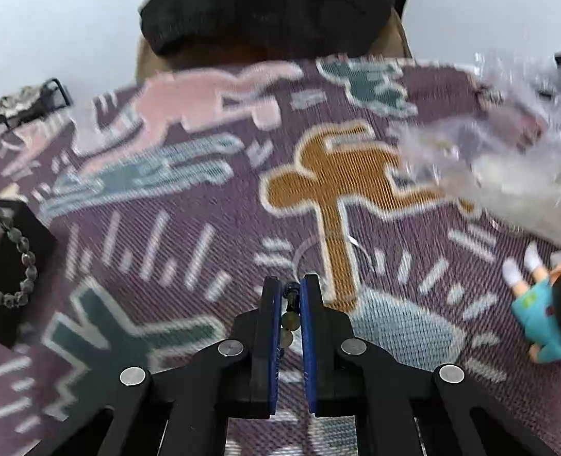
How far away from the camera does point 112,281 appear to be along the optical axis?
0.22 metres

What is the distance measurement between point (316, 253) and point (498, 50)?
0.94 meters

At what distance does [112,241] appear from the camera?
0.786 ft

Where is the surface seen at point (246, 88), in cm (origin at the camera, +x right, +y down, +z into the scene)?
(-4.1, -16.3, 34.8)

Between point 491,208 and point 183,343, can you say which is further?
point 183,343

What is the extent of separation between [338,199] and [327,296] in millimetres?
81

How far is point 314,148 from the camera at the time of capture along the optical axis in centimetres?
27.9

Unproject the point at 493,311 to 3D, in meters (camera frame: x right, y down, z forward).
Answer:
(0.138, 0.057, 0.169)

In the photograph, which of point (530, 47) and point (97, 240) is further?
point (530, 47)

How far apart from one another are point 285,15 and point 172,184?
0.38 meters

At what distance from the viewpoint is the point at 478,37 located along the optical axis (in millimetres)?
744

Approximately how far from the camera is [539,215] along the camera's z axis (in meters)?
0.14

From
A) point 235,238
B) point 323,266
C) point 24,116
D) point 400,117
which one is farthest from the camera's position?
point 24,116

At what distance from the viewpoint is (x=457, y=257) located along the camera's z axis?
0.20 m

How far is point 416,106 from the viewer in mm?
306

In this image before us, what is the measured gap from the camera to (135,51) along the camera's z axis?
136.2cm

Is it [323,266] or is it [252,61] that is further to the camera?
[252,61]

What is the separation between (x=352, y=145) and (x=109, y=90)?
1.77 meters

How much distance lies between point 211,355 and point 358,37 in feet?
1.69

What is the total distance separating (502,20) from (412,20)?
654 mm

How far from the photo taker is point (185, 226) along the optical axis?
24.1 cm

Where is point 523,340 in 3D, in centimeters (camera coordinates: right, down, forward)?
(15.5, 7.6, 15.1)

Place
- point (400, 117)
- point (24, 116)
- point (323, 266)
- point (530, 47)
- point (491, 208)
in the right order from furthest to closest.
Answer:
1. point (24, 116)
2. point (530, 47)
3. point (400, 117)
4. point (323, 266)
5. point (491, 208)
